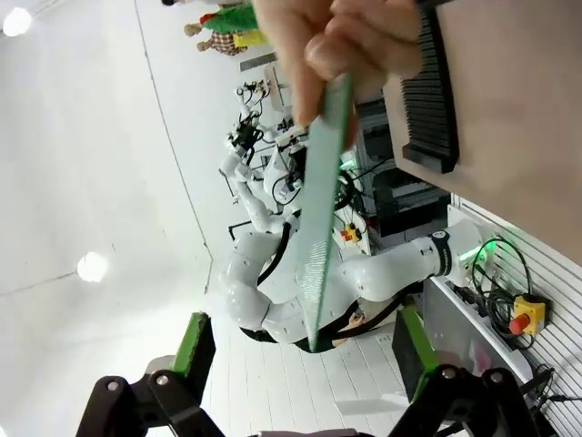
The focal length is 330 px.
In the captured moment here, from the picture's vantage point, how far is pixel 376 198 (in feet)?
6.525

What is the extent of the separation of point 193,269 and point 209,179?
1.599 meters

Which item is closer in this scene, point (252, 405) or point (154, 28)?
point (252, 405)

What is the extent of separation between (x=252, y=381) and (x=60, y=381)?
9.488 ft

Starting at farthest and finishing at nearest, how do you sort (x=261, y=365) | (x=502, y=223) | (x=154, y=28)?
(x=154, y=28)
(x=261, y=365)
(x=502, y=223)

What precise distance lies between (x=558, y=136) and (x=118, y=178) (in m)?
5.577

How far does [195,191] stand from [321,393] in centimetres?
381.7

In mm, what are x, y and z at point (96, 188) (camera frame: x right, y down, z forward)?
(-3261, -629, 4779)

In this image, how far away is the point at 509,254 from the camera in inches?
27.73

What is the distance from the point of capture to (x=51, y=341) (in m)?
4.136

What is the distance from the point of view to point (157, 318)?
4.389 metres

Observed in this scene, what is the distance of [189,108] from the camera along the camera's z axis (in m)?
4.765

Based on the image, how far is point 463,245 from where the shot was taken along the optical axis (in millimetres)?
809

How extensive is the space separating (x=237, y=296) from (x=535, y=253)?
0.749m

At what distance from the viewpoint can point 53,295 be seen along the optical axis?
184.06 inches

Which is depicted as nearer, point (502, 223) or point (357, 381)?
point (502, 223)

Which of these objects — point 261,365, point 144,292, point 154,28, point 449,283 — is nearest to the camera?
point 449,283

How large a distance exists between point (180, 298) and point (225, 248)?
4.327ft

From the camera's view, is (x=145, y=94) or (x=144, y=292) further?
(x=144, y=292)

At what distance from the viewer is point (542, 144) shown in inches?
14.59

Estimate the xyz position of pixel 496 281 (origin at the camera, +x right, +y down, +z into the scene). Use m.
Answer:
(0.576, 0.158, 0.788)

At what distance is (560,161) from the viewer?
1.127ft

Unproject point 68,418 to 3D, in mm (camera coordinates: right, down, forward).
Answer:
(-2665, 2295, 2751)
